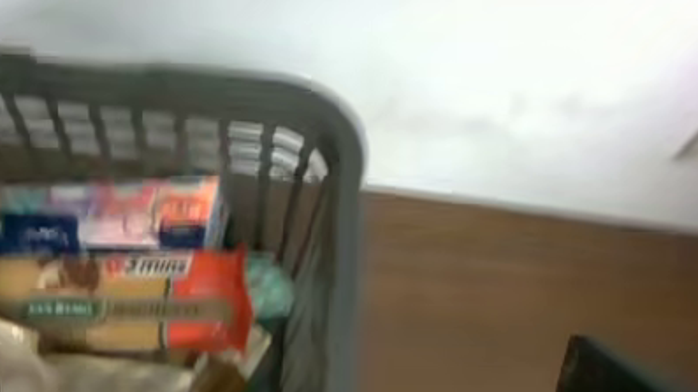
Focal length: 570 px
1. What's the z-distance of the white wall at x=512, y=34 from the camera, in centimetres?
51.5 centimetres
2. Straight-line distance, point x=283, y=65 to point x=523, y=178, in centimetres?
31.9 centimetres
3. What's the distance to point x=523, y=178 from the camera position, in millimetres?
699 millimetres
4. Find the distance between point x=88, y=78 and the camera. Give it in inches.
17.0 inches
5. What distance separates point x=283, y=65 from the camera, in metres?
0.565 metres
